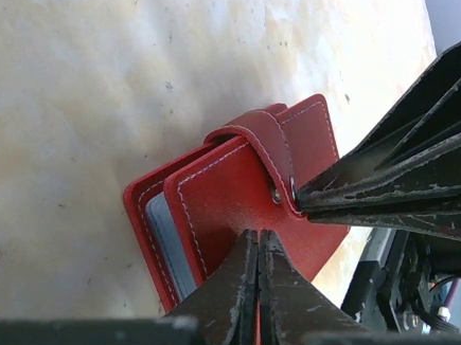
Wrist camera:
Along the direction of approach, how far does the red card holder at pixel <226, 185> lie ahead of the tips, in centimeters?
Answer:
Around 1.0 centimeters
